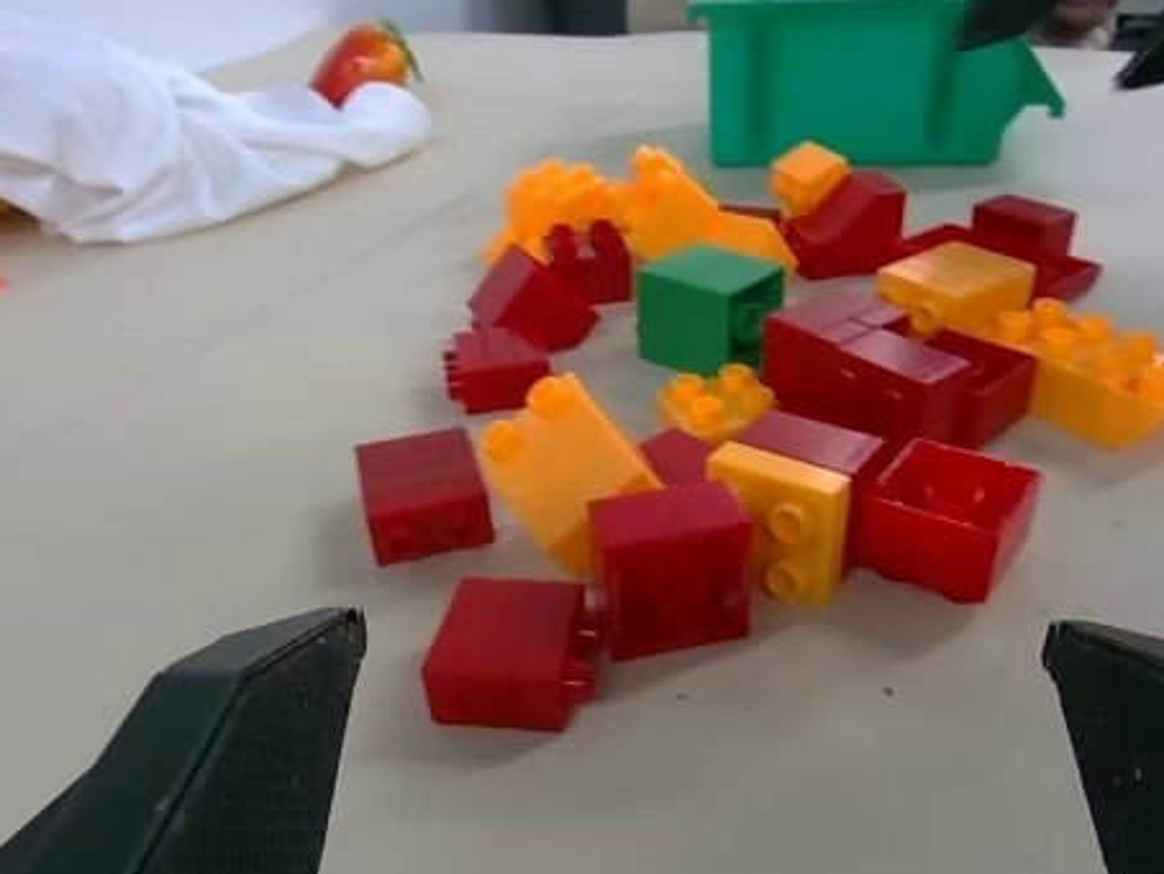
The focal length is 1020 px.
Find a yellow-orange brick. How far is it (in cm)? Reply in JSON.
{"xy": [552, 457], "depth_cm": 23.5}
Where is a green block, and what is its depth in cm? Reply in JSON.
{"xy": [706, 301], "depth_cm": 31.1}
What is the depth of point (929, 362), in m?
0.26
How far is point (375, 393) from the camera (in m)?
0.33
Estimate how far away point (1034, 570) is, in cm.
23.5
